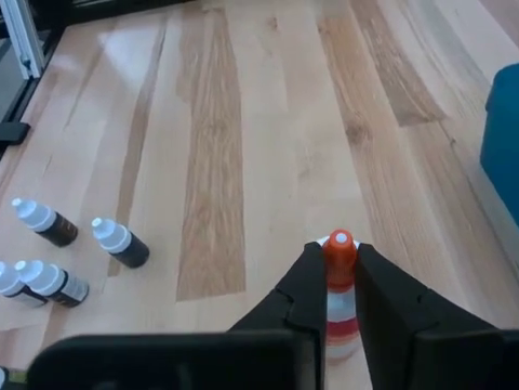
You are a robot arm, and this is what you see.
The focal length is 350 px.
which direction does the small bottle @ 40,218 need to be dragged to reach the red-tipped bottle @ 341,307, right or left?
Answer: right
When the small bottle @ 40,218 is the comparison point, does the red-tipped bottle @ 341,307 sit farther from the camera or closer to it?
Answer: closer
Compared to the red-tipped bottle @ 341,307, is the small bottle @ 40,218 down or up on screen?
Answer: up
